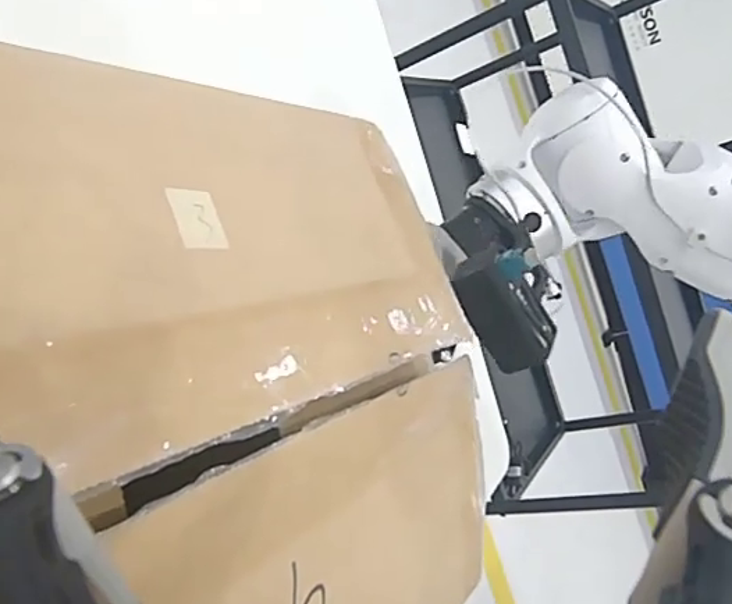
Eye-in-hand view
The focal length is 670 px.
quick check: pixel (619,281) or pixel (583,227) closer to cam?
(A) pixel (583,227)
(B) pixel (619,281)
(A)
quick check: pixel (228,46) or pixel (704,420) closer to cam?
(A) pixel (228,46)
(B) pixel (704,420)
(B)
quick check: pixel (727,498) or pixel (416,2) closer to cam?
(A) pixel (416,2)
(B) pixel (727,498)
(B)
